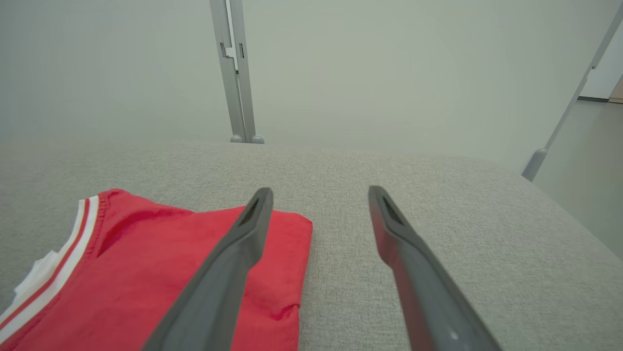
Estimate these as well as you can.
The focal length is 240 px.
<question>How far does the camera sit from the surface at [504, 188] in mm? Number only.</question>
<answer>349</answer>
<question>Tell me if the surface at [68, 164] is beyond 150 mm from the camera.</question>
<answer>Yes</answer>
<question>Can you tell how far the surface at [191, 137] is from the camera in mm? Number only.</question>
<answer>780</answer>
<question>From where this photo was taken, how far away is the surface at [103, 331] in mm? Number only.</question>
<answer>141</answer>
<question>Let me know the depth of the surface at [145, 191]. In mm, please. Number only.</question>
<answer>295</answer>
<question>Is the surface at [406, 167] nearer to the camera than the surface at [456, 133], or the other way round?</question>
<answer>surface at [406, 167]</answer>
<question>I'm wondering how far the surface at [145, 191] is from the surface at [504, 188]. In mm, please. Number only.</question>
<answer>495</answer>
